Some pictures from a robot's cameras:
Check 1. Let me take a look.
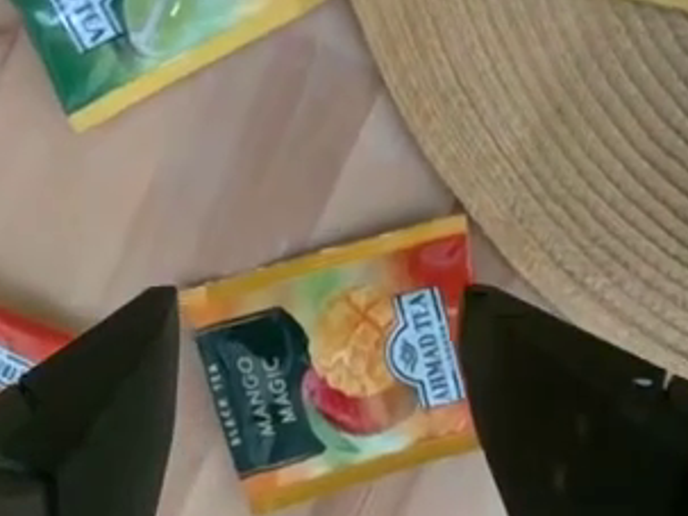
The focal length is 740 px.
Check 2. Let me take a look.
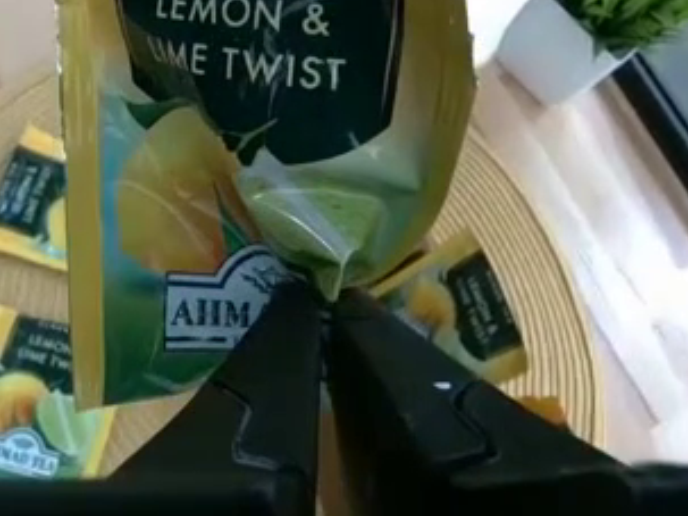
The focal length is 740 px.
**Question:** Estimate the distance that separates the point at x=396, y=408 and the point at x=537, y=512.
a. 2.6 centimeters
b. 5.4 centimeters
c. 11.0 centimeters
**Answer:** a

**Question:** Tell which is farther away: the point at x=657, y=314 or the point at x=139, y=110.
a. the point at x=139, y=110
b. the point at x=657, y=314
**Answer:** b

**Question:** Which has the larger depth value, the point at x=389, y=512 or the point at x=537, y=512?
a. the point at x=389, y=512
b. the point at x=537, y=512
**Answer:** a

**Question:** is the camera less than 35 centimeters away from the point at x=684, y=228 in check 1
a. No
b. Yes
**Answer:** b

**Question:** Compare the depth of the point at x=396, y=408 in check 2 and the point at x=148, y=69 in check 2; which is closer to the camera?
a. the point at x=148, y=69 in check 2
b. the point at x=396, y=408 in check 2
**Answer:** b

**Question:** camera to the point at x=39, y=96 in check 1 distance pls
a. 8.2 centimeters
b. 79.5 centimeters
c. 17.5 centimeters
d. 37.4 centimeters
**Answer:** c

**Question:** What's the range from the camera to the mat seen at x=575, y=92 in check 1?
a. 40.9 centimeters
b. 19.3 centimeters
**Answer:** b

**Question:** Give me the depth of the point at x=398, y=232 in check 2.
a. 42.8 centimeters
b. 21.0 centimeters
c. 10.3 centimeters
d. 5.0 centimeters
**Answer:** c

